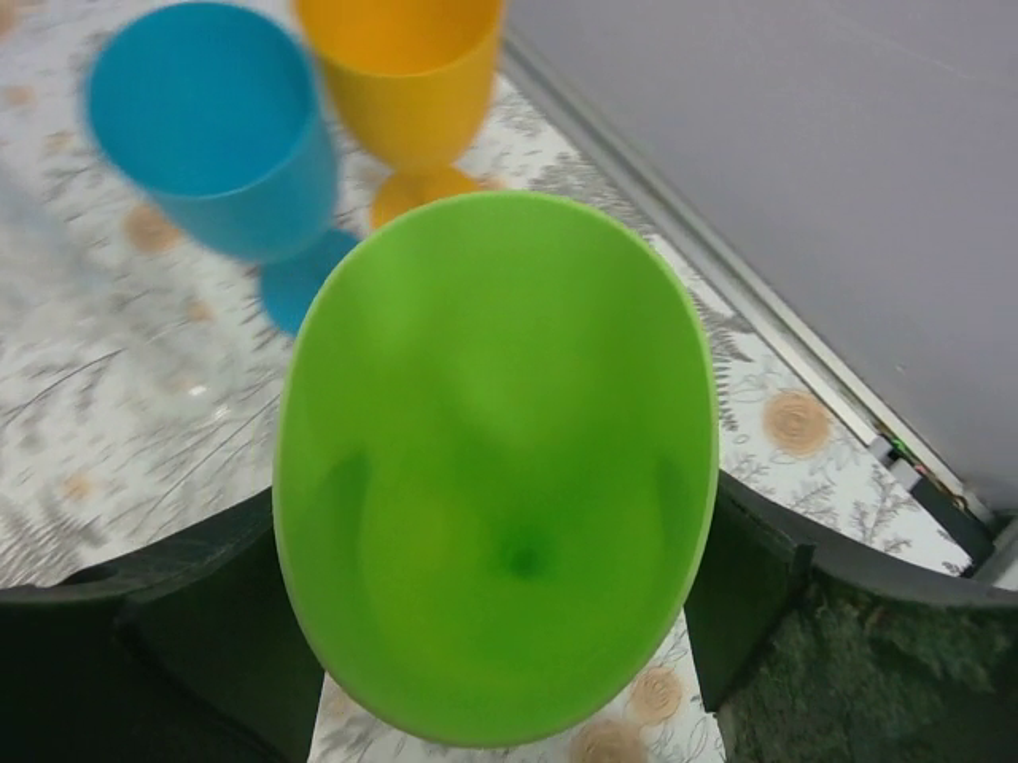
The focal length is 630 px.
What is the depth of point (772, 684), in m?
0.089
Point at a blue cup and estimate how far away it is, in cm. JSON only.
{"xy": [202, 107], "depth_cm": 26.1}
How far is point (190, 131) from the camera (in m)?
0.264
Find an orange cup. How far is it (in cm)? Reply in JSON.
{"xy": [425, 104], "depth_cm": 24.4}
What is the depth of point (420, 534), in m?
0.134
